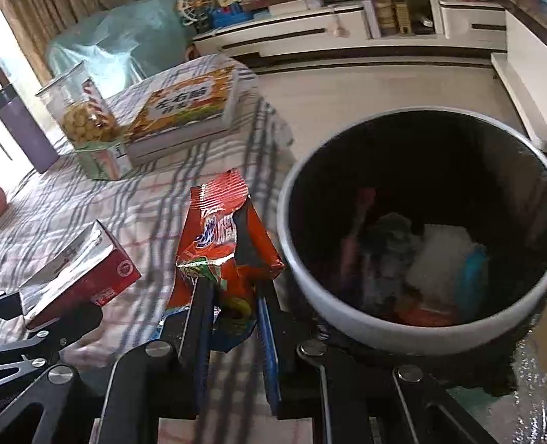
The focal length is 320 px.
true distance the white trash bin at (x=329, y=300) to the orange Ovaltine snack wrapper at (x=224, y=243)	2.5 in
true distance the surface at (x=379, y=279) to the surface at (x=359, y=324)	5.1 in
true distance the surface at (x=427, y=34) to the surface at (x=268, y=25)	34.8 in
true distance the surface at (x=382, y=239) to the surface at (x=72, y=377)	10.8 in
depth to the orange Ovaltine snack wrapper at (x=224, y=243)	5.0 in
